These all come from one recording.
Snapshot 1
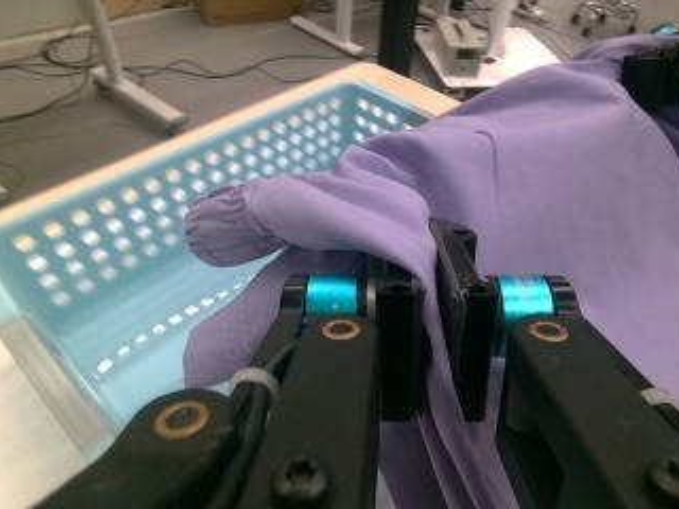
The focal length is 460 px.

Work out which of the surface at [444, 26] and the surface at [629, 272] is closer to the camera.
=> Going with the surface at [629, 272].
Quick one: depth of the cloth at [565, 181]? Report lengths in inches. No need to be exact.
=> Depth: 5 inches.
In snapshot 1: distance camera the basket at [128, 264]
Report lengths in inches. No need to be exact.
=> Roughly 12 inches.
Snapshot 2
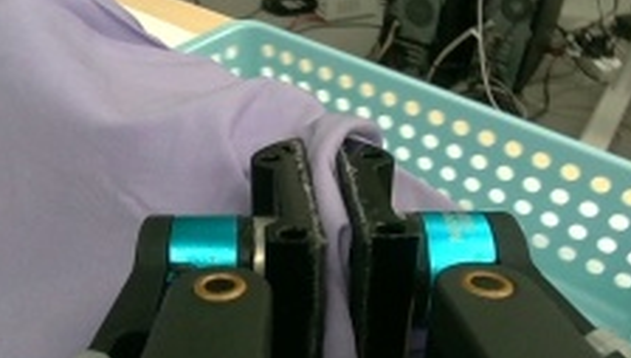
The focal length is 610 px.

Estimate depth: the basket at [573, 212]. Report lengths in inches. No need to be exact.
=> The basket at [573, 212] sits about 13 inches away.
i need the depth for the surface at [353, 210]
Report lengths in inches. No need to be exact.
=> That's 4 inches.
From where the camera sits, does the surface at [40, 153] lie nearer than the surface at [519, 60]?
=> Yep.
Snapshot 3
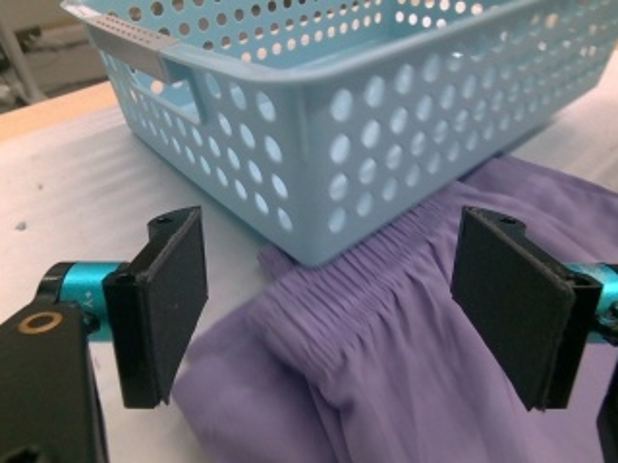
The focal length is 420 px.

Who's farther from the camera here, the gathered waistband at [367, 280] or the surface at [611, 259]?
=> The more distant is the surface at [611, 259].
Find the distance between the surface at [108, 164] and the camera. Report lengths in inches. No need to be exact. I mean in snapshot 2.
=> Depth: 5 inches.
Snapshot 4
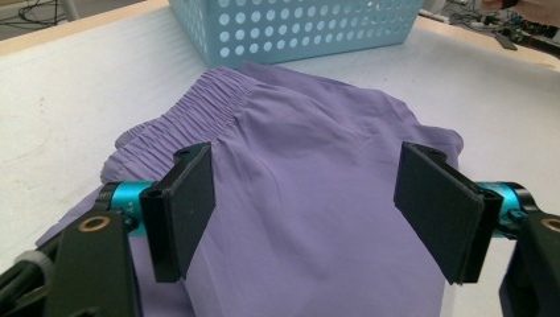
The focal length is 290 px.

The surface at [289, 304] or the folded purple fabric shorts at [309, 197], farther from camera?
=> The folded purple fabric shorts at [309, 197] are further away.
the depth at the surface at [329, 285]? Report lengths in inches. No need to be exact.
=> About 6 inches from the camera.
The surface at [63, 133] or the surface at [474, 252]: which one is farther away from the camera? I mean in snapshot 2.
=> The surface at [63, 133], it's more distant.
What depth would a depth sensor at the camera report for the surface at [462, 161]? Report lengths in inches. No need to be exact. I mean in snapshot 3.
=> Somewhere near 9 inches.
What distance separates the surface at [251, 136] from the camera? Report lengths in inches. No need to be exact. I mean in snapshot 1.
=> 13 inches.
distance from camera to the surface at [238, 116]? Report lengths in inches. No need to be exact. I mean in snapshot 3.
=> I'd say 6 inches.
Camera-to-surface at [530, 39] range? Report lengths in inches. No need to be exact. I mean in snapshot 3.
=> About 8 inches.
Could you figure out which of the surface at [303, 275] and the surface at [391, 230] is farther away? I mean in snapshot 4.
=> That would be the surface at [391, 230].
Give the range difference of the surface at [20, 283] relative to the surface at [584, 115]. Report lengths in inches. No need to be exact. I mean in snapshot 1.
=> It's 5 inches deeper.
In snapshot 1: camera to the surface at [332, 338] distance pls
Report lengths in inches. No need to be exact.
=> Approximately 3 inches.
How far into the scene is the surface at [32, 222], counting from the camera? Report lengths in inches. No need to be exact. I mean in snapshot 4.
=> Its depth is about 6 inches.
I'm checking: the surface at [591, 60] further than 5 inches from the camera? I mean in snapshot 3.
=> Yep.
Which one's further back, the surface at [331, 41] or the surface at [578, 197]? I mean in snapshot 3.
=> The surface at [331, 41] sits farther back.
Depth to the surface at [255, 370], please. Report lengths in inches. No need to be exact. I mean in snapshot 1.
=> It's roughly 3 inches from the lens.
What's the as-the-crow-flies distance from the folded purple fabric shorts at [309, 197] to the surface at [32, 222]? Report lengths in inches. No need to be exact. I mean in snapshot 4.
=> Straight line: 6 inches.
